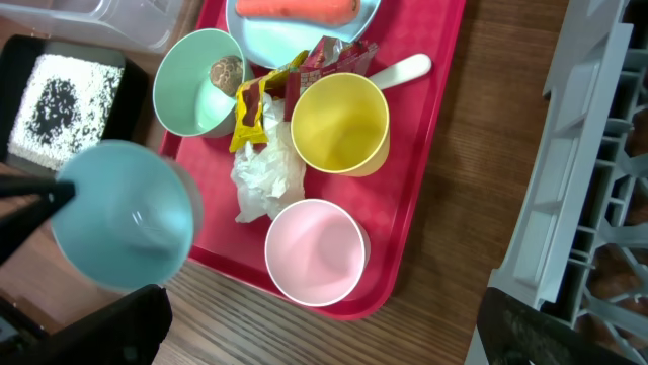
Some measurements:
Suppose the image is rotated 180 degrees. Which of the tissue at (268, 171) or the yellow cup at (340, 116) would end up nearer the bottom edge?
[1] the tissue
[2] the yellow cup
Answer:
[2] the yellow cup
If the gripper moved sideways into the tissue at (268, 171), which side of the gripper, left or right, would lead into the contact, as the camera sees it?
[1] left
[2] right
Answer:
[1] left
